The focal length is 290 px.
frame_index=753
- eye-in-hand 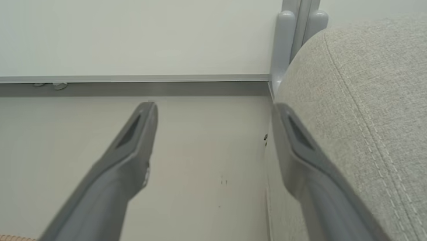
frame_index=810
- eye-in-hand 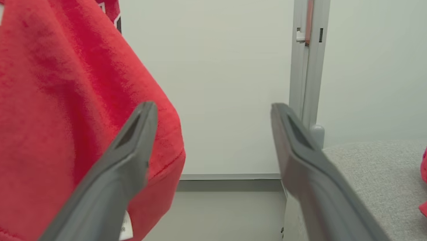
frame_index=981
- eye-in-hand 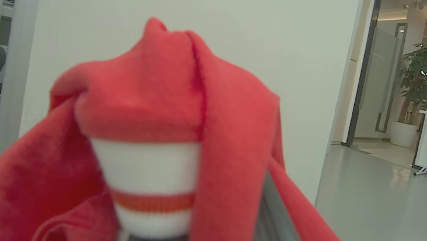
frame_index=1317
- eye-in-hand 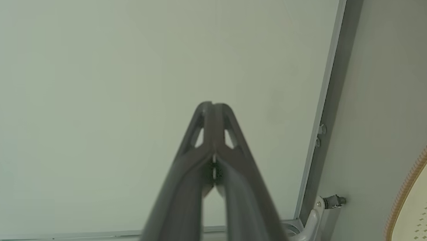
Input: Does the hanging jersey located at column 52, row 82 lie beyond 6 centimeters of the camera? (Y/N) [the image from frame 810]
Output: Y
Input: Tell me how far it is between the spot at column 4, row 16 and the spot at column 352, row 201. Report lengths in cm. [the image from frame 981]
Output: Approximately 221.3 centimeters
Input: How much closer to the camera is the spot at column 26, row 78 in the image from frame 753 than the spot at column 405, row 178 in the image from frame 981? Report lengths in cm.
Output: 212.6 centimeters
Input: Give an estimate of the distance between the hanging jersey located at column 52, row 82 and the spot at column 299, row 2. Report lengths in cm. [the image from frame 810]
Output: Approximately 65.2 centimeters
